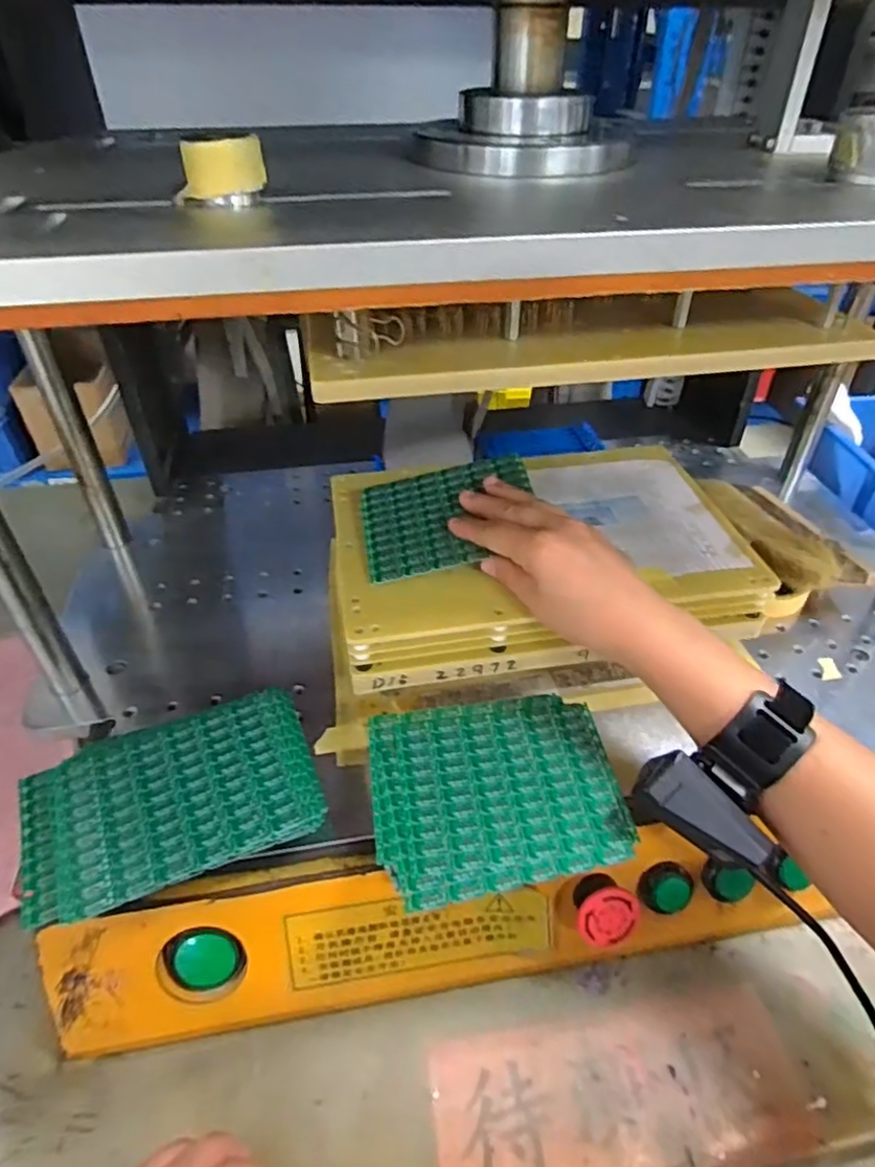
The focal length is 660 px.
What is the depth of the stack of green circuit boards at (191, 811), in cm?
38.3
